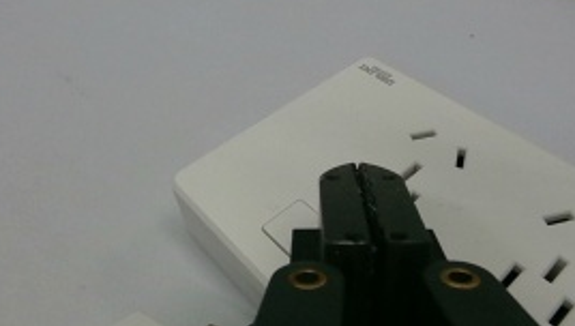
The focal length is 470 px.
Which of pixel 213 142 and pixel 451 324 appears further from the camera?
pixel 213 142

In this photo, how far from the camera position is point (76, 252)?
153 millimetres

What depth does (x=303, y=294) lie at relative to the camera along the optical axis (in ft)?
0.218

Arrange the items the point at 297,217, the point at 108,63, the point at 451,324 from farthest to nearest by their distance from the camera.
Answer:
the point at 108,63
the point at 297,217
the point at 451,324

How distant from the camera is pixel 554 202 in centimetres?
11.7

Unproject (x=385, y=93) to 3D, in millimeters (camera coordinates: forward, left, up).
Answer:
(153, -32, 23)

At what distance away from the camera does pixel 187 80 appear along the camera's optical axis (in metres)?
0.210

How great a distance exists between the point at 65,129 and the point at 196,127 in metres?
0.054

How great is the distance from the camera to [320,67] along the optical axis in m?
0.207

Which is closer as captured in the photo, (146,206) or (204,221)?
(204,221)

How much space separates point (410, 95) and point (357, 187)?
67 mm

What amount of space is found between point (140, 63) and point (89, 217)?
8.9cm

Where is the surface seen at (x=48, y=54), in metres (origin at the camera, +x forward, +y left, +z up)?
(0.236, 0.116, 0.053)

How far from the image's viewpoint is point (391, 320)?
7.6 cm

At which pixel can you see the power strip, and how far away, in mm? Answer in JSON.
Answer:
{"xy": [526, 239], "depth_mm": 110}

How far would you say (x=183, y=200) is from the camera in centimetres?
13.4

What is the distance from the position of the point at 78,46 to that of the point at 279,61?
10.4 centimetres

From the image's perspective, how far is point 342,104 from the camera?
15.2 cm

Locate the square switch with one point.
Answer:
(292, 226)
